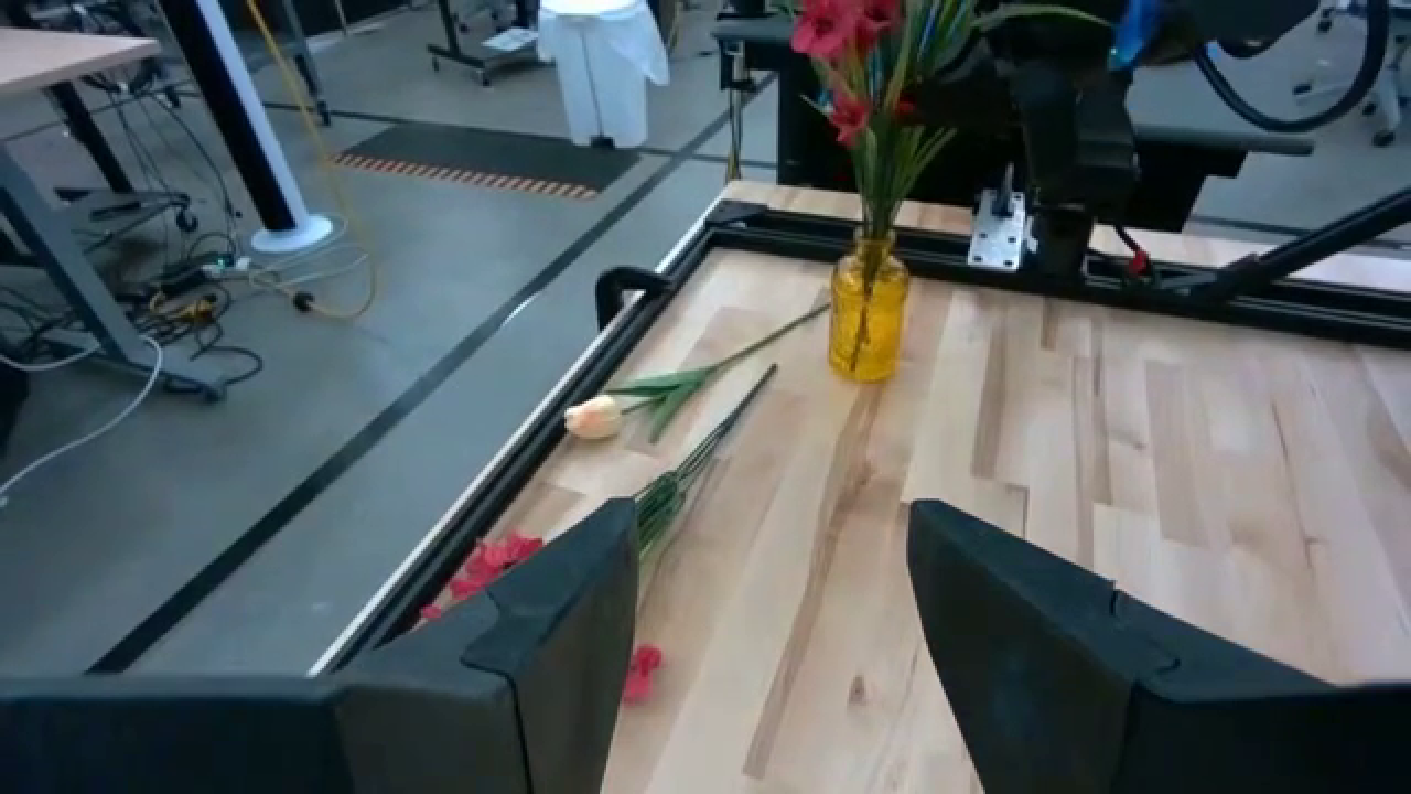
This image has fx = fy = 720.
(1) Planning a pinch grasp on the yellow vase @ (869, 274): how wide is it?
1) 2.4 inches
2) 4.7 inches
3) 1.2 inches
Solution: 1
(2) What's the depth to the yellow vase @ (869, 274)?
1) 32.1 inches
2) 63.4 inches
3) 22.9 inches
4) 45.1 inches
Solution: 3
